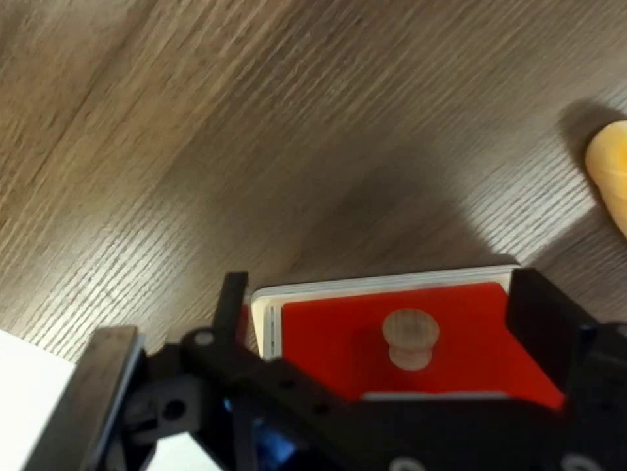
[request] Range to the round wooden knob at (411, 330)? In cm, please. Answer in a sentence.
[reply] The round wooden knob at (411, 330) appears at a camera distance of 22.3 centimeters.
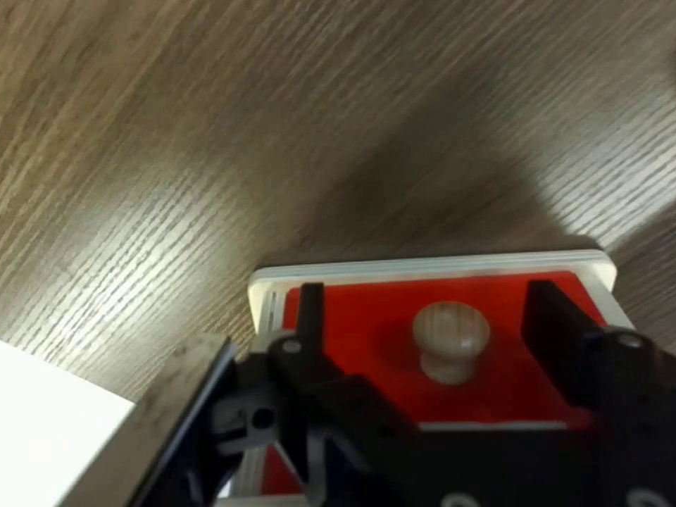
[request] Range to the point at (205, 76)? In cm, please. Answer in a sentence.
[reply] The point at (205, 76) appears at a camera distance of 17.7 centimeters.
